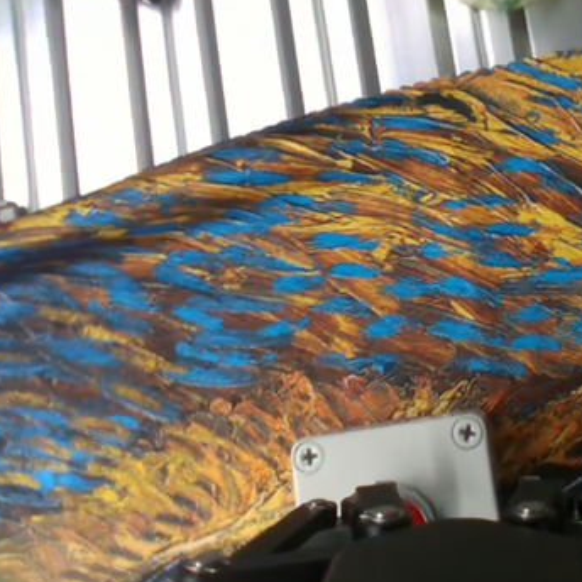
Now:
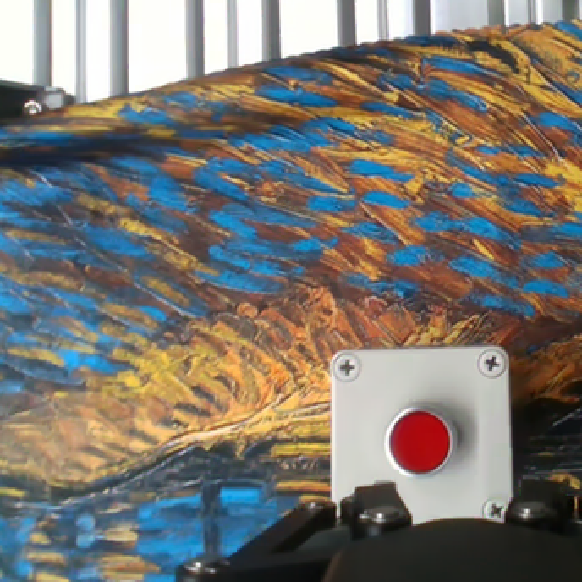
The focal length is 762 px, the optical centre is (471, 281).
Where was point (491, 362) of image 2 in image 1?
[466, 432]
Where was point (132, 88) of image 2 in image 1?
[83, 191]
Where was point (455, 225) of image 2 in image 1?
[430, 289]
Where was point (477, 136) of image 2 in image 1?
[441, 191]
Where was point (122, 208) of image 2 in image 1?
[84, 316]
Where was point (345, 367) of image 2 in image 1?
[308, 457]
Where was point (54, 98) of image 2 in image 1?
[7, 212]
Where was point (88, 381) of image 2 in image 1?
[65, 501]
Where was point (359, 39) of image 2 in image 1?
[307, 109]
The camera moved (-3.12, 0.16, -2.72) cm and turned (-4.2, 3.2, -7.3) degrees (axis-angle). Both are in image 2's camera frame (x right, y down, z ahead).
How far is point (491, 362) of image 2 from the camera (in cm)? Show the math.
In image 1: (466, 432)
Lens distortion: small
With the camera's turn undone = (466, 432) rotated by (4.2, -3.2, 7.3) degrees = (408, 371)
Shift in x = 408 - 491 = -83 px
Pixels from centre = 408 - 471 = -63 px
Depth = (focal length × move right - pixels from centre × move ahead) / shift = (762 × (-3.12) - (-63) × (-2.72)) / (-83) = (-2377.44 - 171.36) / (-83) = -2548.8 / (-83) = 30.7 cm
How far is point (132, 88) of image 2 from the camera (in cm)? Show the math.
In image 1: (83, 191)
Lens distortion: small
With the camera's turn undone = (83, 191) rotated by (4.2, -3.2, 7.3) degrees = (41, 76)
Shift in x = 41 - 132 = -91 px
Pixels from centre = 41 - 471 = -430 px
Depth = (focal length × move right - pixels from centre × move ahead) / shift = (762 × (-3.12) - (-430) × (-2.72)) / (-91) = (-2377.44 - 1169.6) / (-91) = -3547.04 / (-91) = 39.0 cm
